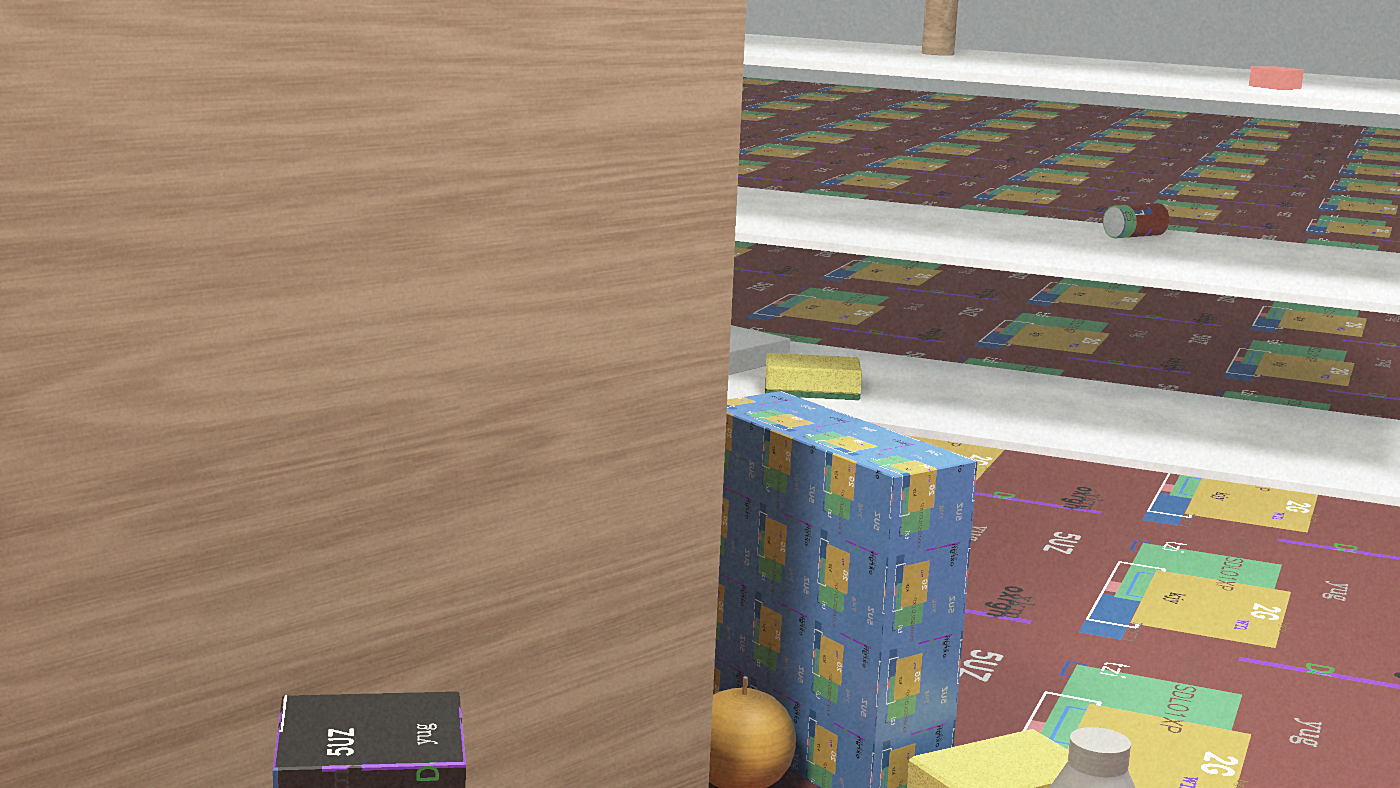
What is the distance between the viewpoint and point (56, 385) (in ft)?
2.295

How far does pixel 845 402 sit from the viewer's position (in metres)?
1.920

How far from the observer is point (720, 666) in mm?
1161

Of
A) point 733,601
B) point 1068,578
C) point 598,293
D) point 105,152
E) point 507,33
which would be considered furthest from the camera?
point 1068,578

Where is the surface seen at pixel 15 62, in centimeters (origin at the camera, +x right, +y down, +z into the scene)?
(-23.9, -11.6, 66.3)

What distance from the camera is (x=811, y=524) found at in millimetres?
1074

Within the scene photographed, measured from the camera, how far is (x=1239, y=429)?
6.182 ft

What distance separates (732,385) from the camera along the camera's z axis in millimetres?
1967

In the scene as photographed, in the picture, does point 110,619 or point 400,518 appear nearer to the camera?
point 110,619

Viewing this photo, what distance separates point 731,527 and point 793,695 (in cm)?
10.6

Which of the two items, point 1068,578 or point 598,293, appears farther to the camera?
point 1068,578

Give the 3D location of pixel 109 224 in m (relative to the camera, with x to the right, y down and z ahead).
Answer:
(-0.218, -0.063, 0.702)

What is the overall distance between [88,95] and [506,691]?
1.164ft

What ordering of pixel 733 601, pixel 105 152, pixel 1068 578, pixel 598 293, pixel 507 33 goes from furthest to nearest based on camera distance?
pixel 1068 578 → pixel 733 601 → pixel 598 293 → pixel 507 33 → pixel 105 152

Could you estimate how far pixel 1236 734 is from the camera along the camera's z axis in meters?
1.195

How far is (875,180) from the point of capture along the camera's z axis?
3548mm

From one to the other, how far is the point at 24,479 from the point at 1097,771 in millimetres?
527

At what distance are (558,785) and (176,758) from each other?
22.7 cm

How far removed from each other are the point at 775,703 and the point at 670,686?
0.113 metres

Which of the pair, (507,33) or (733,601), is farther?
(733,601)

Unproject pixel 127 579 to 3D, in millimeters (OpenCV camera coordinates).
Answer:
(-223, 72, 739)

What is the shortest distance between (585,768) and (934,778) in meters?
0.205

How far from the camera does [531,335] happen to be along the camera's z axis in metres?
0.867
